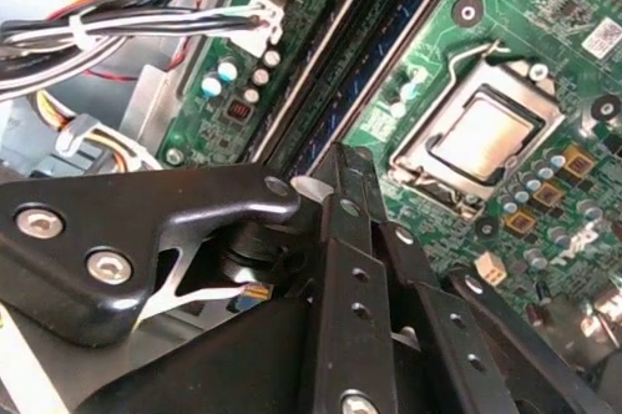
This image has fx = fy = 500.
Determine the physical width of the CPU socket.
(A) 133 mm (B) 67 mm
B
From where this photo was taken, how far away is the CPU socket?
(A) 207 mm (B) 373 mm
A
